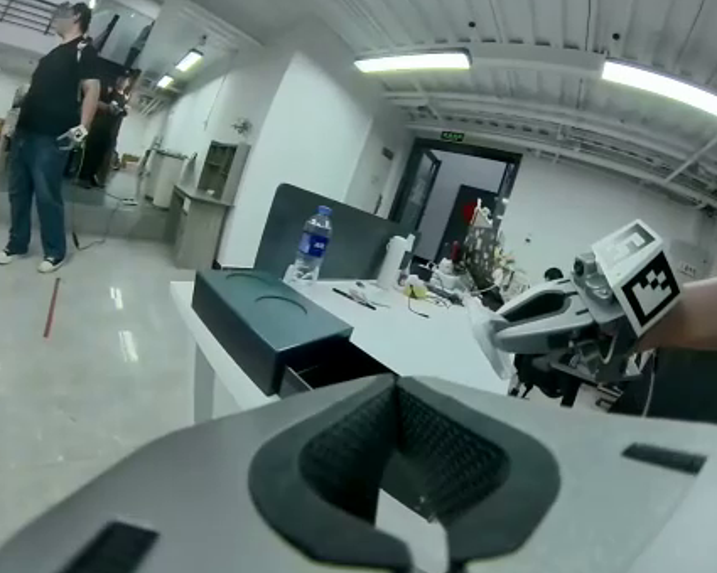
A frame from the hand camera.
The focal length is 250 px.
Check which of pixel (466,144) and pixel (253,189) is farther from the camera.
Answer:
pixel (466,144)
Quick one: depth of pixel (515,147)?
Answer:
roughly 9.9 ft
How far away from the viewer does pixel (302,211) sit?
Answer:
roughly 2.0 ft
